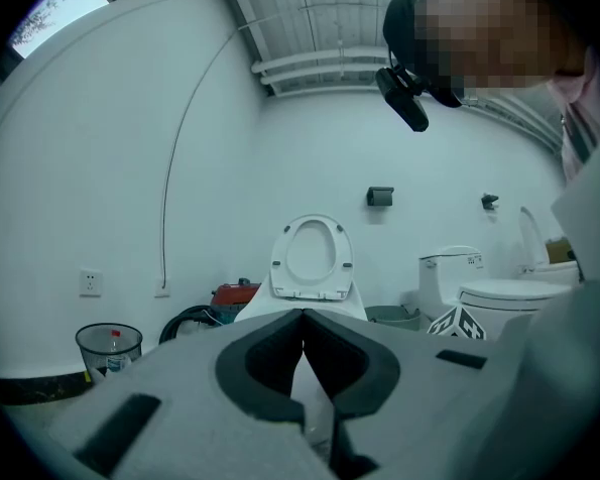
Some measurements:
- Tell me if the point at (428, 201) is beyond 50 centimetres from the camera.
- Yes
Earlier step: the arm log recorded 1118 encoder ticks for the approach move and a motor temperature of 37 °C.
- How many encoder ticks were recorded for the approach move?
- 1118 encoder ticks
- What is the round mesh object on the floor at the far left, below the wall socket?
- A wire mesh waste bin
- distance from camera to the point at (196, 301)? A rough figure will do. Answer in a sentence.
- Looking through the camera, the point at (196, 301) is about 76 centimetres away.
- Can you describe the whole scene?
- A gripper with dark jaws points towards a white toilet in a room with plain white walls and exposed pipes on the ceiling. More white toilets stand to the right, and a mesh bin with a bottle in it is on the left. A person wearing a dark cap leans in at the top right.
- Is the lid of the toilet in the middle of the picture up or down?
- It is up
